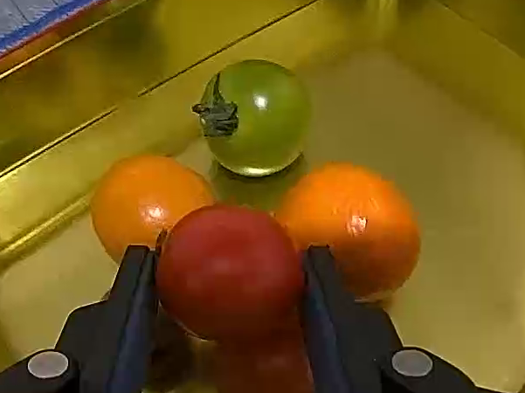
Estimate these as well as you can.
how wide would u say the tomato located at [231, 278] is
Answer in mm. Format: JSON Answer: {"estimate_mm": 30}
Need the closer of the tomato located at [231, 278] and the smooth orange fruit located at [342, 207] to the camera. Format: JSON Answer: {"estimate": "tomato"}
